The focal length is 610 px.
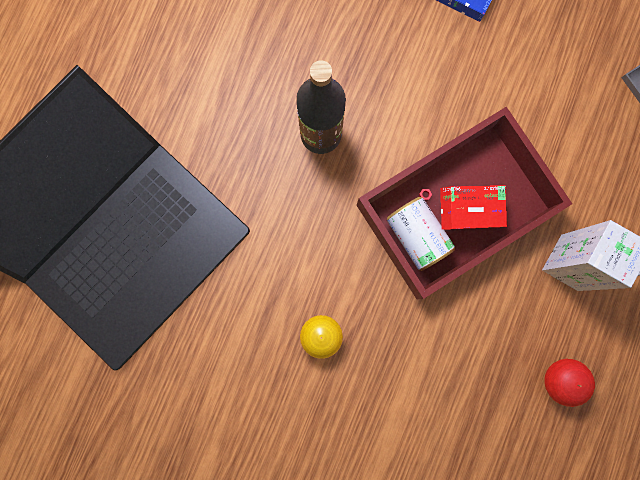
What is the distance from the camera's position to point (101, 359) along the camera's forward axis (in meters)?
1.08

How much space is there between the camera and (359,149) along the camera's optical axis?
1120 millimetres

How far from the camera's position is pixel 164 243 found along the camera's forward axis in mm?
1090

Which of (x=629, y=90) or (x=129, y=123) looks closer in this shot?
(x=129, y=123)

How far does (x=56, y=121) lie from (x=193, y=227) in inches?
11.09

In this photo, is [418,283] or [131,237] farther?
[131,237]

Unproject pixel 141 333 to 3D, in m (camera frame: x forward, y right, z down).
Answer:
(1.073, -0.313, 0.164)

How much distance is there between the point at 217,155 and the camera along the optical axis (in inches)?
44.08

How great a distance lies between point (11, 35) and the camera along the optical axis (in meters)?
1.15

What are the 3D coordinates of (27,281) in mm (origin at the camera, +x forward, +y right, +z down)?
(1084, -517, 73)

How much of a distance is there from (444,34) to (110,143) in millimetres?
636

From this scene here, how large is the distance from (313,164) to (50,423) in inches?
25.57

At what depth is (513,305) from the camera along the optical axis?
1.09 metres

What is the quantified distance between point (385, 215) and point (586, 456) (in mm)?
543

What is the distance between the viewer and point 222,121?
3.696ft

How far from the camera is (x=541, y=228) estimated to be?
1.10 metres
